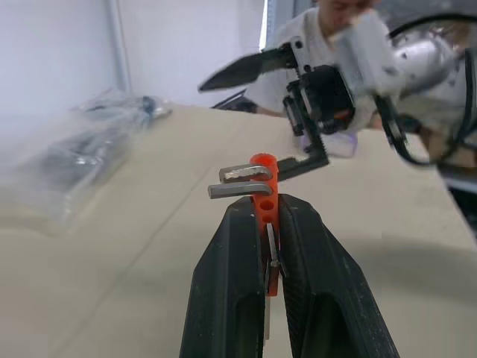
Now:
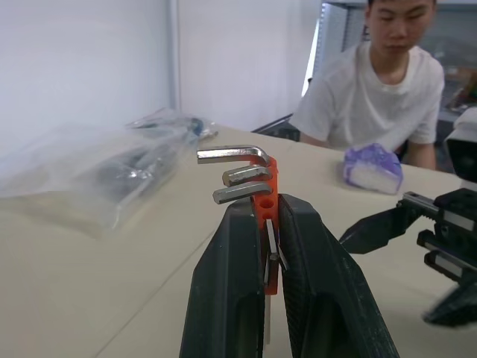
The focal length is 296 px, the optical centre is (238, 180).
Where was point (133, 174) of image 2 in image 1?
[81, 161]
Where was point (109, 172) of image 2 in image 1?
[54, 161]
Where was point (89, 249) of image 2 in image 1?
[39, 245]
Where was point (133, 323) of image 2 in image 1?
[95, 316]
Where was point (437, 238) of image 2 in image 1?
moved
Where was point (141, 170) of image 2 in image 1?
[89, 155]
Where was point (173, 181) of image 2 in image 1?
[127, 164]
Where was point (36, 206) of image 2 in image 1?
out of view
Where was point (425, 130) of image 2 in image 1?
hidden
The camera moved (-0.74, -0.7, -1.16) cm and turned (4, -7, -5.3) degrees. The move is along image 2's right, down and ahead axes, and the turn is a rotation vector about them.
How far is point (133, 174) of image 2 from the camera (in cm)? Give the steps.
Match in image 1: (81, 161)
Lens distortion: small
With the camera's turn undone = (81, 161) rotated by (-4, 7, 5.3) degrees = (126, 170)
Shift in x = 126 − 133 = -7 px, too small to triangulate
Estimated depth ≈ 49.6 cm
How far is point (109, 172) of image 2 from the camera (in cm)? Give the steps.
Match in image 1: (54, 161)
Lens distortion: small
With the camera's turn undone = (54, 161) rotated by (-4, 7, 5.3) degrees = (103, 168)
Shift in x = 103 − 109 = -6 px, too small to triangulate
Estimated depth ≈ 48.0 cm
